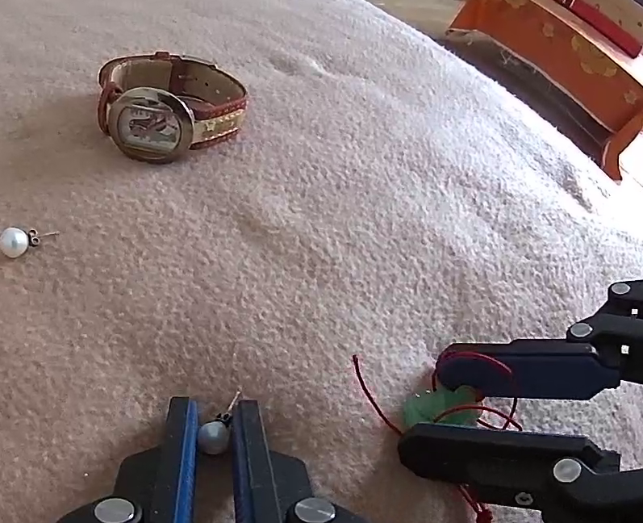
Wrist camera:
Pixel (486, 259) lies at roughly 20.6 cm from the camera.
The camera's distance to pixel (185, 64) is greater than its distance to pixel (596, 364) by 7.3 cm.
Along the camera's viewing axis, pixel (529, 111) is 36.9 cm out.
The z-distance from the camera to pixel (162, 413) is 11.4 cm.
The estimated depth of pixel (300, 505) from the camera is 7.9 cm.
